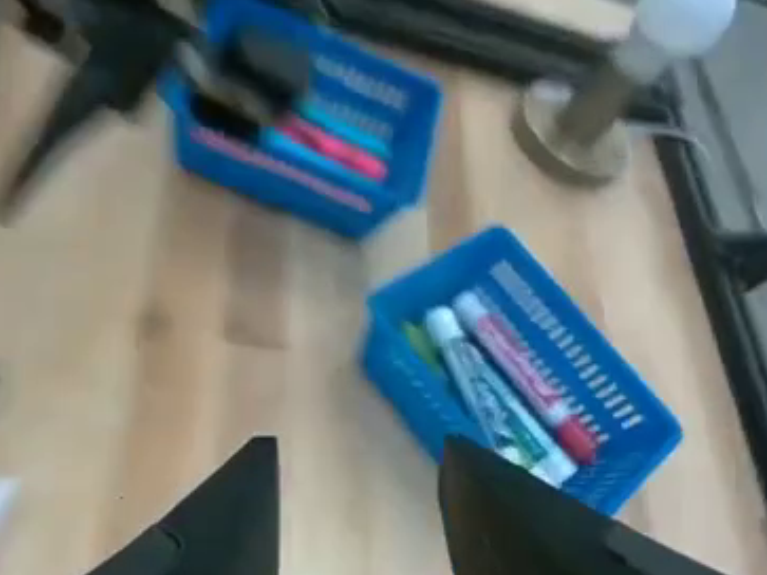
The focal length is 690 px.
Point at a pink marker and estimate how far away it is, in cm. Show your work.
Pixel: (487, 324)
Opposite edges: (463, 294), (595, 460)
Apparent size = √((595 − 463)² + (460 − 294)²) = 212 px
Real size ≈ 12.0 cm
Depth = focal length × real size ÷ apparent size = 690 × 12.0 ÷ 212 = 39.1 cm
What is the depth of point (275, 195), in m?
0.412
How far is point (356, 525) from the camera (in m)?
0.344
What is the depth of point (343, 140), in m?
0.450
